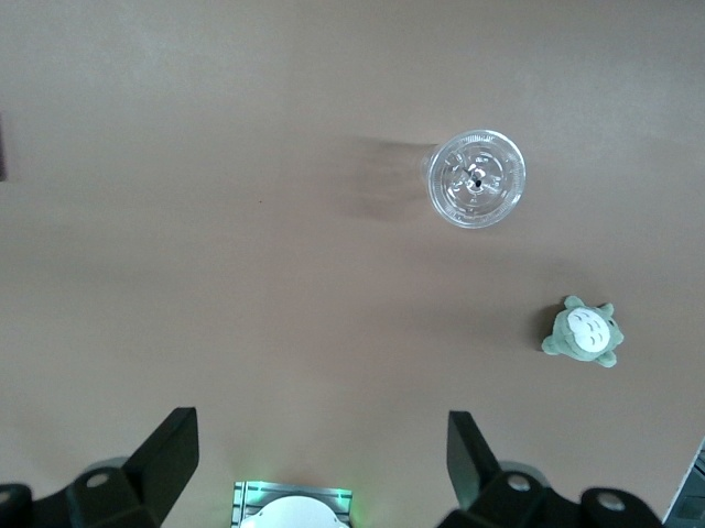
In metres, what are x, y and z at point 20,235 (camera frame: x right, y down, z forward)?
(-0.446, -0.040, 0.562)

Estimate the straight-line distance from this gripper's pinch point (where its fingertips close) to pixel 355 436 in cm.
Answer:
56.5

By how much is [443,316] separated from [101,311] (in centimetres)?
49.0

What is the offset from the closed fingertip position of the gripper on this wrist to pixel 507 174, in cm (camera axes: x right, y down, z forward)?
(16.5, -15.2, 26.6)

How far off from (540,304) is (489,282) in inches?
3.48

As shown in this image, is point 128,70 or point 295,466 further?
point 295,466

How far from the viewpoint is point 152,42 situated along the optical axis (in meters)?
0.500

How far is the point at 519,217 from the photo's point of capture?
0.589 metres

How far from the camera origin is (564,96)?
543mm

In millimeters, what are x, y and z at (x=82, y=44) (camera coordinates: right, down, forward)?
(-322, -261, 498)

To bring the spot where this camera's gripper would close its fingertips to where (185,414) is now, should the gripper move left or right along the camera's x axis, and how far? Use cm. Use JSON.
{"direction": "left", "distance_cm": 4.6}

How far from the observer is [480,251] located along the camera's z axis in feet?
1.971

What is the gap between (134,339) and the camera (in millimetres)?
616

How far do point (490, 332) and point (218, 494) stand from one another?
1.712 ft

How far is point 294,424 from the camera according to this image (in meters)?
0.674

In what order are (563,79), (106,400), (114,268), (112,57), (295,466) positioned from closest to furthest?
(112,57), (563,79), (114,268), (106,400), (295,466)

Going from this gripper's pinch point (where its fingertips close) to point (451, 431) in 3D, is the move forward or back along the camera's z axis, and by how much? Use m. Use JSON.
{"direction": "back", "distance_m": 0.022}

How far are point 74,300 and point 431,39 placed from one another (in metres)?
0.591

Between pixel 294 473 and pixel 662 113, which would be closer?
pixel 662 113

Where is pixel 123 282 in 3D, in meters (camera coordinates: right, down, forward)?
(-0.321, 0.023, 0.588)

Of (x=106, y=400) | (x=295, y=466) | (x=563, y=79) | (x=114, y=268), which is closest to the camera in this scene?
(x=563, y=79)

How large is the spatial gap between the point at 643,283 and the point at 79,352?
0.838m

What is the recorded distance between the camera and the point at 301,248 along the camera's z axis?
1.923 ft

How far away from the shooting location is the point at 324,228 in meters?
0.579

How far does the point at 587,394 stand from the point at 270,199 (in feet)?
1.911

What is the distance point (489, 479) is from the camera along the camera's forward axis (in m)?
0.112
